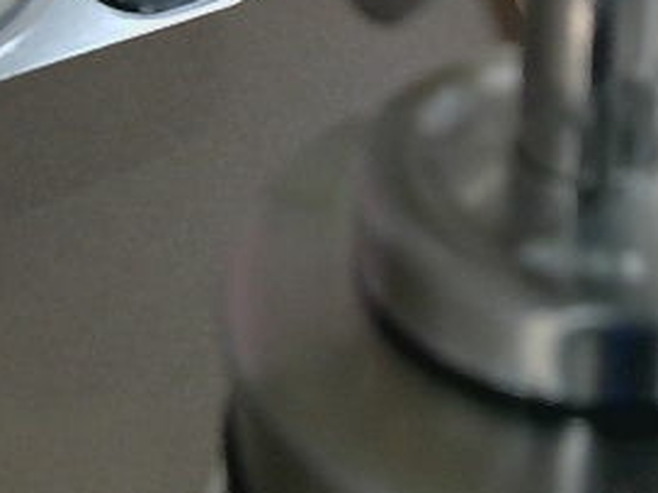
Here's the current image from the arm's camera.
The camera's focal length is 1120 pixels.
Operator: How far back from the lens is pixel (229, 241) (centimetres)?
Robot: 25.1 centimetres
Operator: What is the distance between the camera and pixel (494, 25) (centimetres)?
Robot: 29.3 centimetres
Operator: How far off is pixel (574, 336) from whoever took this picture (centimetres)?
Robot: 10.4 centimetres
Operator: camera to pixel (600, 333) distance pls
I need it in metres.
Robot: 0.104 metres
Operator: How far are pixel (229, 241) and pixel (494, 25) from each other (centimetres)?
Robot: 9.7 centimetres
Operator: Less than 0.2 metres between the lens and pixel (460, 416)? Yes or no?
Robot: Yes
